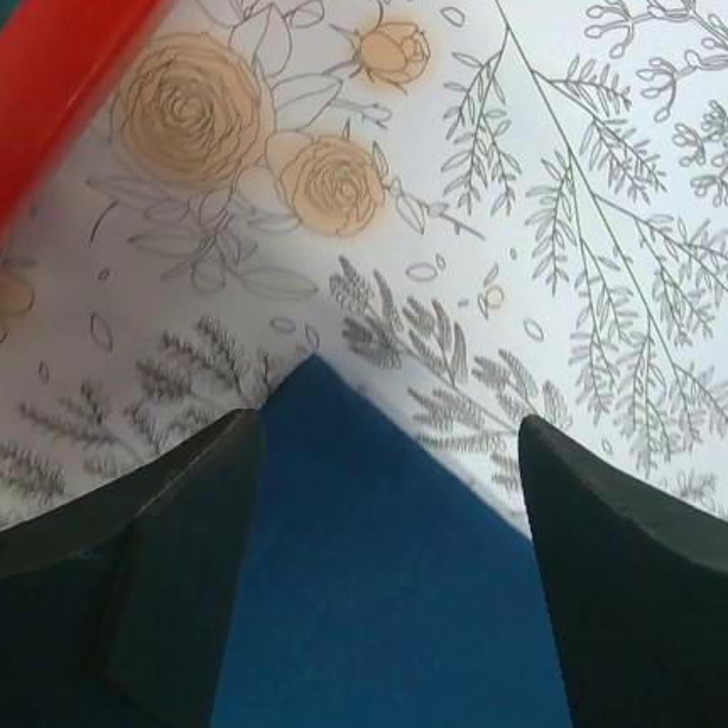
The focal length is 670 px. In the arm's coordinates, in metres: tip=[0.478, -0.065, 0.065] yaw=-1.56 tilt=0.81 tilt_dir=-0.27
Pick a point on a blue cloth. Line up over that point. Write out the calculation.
Blue cloth: pixel (391, 629)
Where the gripper would land: (345, 396)
Gap right in the picture ≈ 0.014 m
Gap up in the picture ≈ -0.073 m
Picture right, in the arm's axes = (cos(yaw), sin(yaw)) = (cos(-1.56), sin(-1.56)) = (0.011, -1.000)
Picture up, in the arm's axes = (-sin(yaw), cos(yaw)) = (1.000, 0.011)
Move = gap right × picture right + gap up × picture up = 0.014 × (0.011, -1.000) + (-0.073) × (1.000, 0.011) = (-0.073, -0.015) m
Target = tip + move = (0.478, -0.065) + (-0.073, -0.015) = (0.405, -0.080) m
Distance to move = √((-0.073)² + (-0.015)²) = 0.075 m
Lined up before the move (within 0.02 m)? 0.075 ≥ 0.02, so no
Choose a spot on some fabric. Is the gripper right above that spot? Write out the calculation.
Fabric: pixel (603, 186)
Where the gripper would land: (345, 396)
Gap right in the picture ≈ 0.079 m
Gap up in the picture ≈ 0.061 m
Picture right, in the arm's axes = (cos(yaw), sin(yaw)) = (cos(-1.56), sin(-1.56)) = (0.011, -1.000)
Picture up, in the arm's axes = (-sin(yaw), cos(yaw)) = (1.000, 0.011)
Move = gap right × picture right + gap up × picture up = 0.079 × (0.011, -1.000) + 0.061 × (1.000, 0.011) = (0.062, -0.078) m
Target = tip + move = (0.478, -0.065) + (0.062, -0.078) = (0.540, -0.143) m
Distance to move = √(0.062² + (-0.078)²) = 0.100 m
Lined up (within 0.02 m)? 0.100 ≥ 0.02, so no
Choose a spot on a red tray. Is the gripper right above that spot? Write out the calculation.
Red tray: pixel (44, 76)
Where the gripper would land: (345, 396)
Gap right in the picture ≈ -0.059 m
Gap up in the picture ≈ 0.063 m
Picture right, in the arm's axes = (cos(yaw), sin(yaw)) = (cos(-1.56), sin(-1.56)) = (0.011, -1.000)
Picture up, in the arm's axes = (-sin(yaw), cos(yaw)) = (1.000, 0.011)
Move = gap right × picture right + gap up × picture up = -0.059 × (0.011, -1.000) + 0.063 × (1.000, 0.011) = (0.062, 0.060) m
Target = tip + move = (0.478, -0.065) + (0.062, 0.060) = (0.540, -0.005) m
Distance to move = √(0.062² + 0.060²) = 0.086 m
Lined up (within 0.02 m)? 0.086 ≥ 0.02, so no
